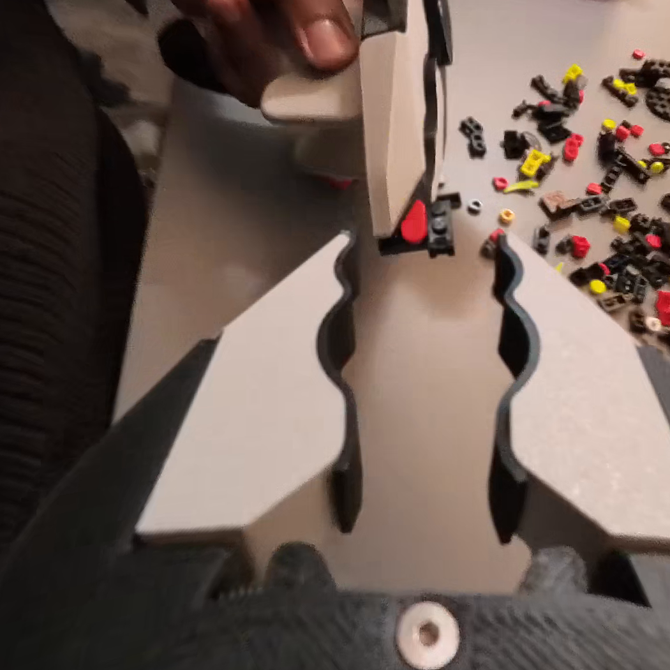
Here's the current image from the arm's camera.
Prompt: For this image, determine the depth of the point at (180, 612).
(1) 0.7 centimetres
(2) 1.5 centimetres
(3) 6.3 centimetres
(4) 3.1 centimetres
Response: 3

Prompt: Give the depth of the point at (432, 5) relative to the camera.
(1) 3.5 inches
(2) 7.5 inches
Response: 2

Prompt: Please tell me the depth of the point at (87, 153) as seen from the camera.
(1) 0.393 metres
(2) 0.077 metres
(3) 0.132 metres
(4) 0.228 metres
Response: 4

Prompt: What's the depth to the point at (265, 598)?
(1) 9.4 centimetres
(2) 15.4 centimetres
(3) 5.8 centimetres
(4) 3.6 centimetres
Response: 3

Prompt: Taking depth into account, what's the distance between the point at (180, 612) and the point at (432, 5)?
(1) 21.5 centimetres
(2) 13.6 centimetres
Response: 1

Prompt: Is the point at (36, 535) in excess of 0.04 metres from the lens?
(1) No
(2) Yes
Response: 2

